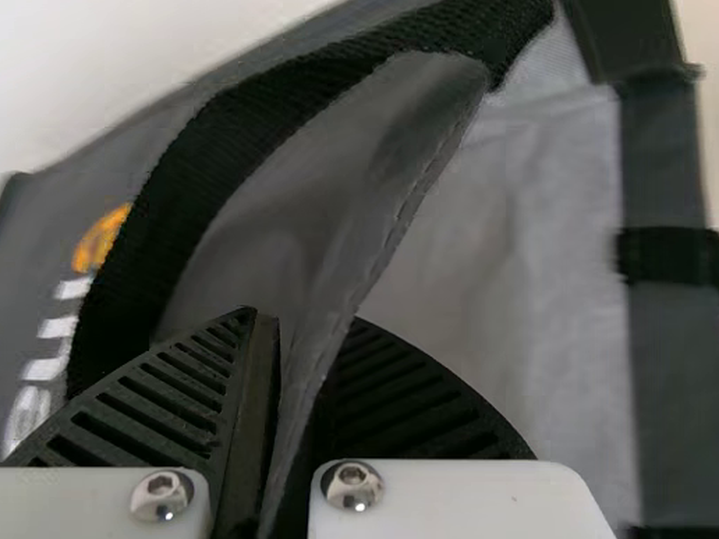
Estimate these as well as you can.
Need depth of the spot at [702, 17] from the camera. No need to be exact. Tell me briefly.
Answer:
The depth is 46cm.
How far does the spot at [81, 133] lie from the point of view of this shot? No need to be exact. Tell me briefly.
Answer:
43cm, roughly.
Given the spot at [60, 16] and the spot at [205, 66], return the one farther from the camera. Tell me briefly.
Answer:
The more distant is the spot at [205, 66].
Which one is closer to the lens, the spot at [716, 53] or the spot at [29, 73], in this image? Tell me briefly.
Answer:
The spot at [29, 73] is closer to the camera.
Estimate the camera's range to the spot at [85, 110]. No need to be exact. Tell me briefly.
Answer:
Depth: 41cm.
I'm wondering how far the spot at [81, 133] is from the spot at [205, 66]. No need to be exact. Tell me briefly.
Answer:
Somewhere around 12cm.
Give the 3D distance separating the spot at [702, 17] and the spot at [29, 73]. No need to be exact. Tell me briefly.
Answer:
They're about 53cm apart.
